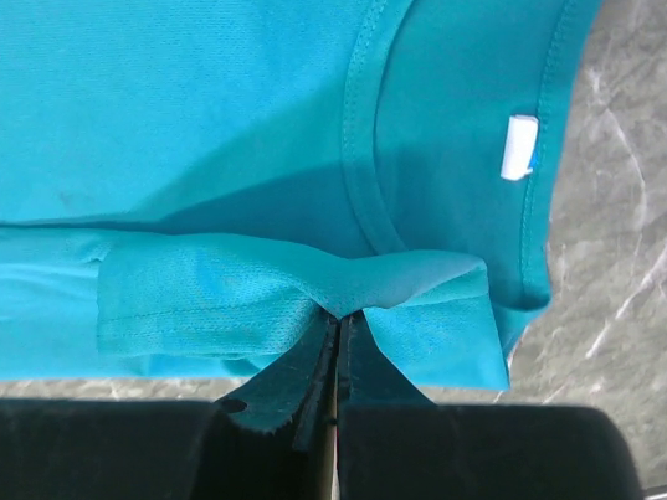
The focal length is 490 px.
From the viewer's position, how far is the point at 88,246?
230 mm

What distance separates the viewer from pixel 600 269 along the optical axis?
0.241 meters

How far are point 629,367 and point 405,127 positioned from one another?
197 millimetres

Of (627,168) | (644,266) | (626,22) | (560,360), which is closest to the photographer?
(626,22)

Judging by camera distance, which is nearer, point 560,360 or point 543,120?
point 543,120

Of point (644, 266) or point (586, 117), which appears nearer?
point (586, 117)

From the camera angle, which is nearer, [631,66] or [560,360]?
[631,66]

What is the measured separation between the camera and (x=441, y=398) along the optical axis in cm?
28.7

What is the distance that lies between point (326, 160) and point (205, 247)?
0.215ft

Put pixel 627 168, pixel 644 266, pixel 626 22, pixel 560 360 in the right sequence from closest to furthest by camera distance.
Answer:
pixel 626 22 < pixel 627 168 < pixel 644 266 < pixel 560 360

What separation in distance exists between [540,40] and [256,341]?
6.35 inches

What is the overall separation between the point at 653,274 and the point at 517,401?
0.106 metres

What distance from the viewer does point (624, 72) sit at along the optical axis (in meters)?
0.196

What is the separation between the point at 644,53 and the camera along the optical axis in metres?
0.192

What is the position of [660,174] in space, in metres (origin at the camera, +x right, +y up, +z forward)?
(0.151, 0.035, 0.216)

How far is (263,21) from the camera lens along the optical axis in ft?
0.627

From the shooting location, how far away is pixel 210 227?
0.232 metres

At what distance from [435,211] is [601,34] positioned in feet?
0.319

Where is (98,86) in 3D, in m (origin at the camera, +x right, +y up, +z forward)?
(-0.097, 0.068, 0.206)

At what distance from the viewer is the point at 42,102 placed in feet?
0.688

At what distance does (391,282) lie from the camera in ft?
0.526

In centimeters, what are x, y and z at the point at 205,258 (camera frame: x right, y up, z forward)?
(-4.8, -0.3, 18.7)
